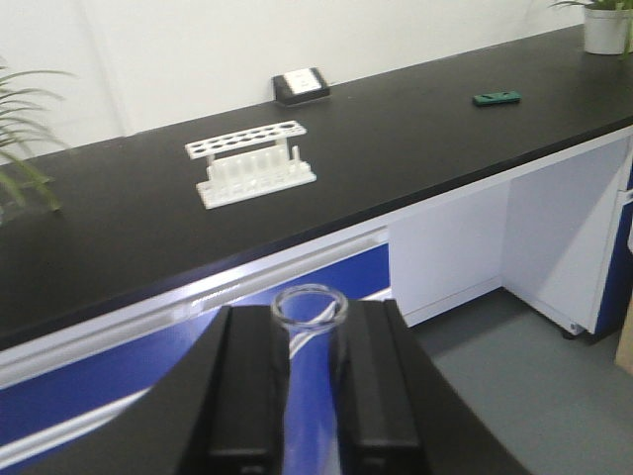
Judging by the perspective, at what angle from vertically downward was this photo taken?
58 deg.

